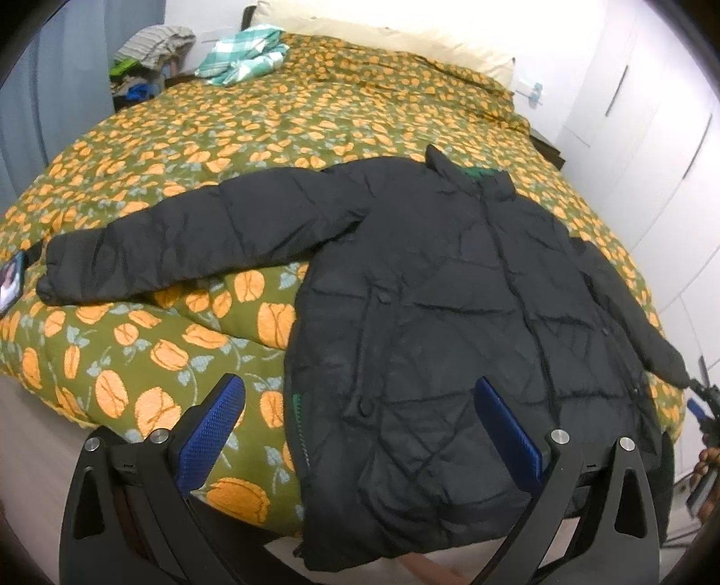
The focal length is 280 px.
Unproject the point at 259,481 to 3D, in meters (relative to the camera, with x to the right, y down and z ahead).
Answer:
(-0.072, 0.142, 0.159)

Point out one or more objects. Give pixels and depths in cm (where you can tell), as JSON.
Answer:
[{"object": "black puffer jacket", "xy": [451, 287], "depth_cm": 29.5}, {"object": "pillows", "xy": [382, 36]}, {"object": "green bedspread", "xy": [188, 147], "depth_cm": 43.6}, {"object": "checked cloth", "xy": [242, 62]}]

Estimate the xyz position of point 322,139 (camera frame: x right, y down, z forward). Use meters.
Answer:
(-0.071, -0.333, 0.517)

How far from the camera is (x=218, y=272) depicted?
265mm

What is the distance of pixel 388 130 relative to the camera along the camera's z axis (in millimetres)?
641

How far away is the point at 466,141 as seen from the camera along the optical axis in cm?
74.0

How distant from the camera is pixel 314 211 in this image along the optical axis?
319 mm

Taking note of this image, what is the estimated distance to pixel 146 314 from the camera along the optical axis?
0.221 metres

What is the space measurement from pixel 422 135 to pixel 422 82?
678 mm

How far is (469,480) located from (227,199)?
0.398 metres

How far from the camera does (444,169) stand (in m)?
0.442

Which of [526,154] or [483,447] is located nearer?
[483,447]

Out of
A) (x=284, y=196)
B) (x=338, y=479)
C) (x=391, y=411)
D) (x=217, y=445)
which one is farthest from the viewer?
(x=284, y=196)

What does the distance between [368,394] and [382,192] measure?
0.299 meters

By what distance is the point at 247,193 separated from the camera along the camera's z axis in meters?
0.316

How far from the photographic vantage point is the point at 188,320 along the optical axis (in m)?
0.246

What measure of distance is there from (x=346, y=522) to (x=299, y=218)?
0.309 meters

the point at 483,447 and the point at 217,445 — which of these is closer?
the point at 217,445
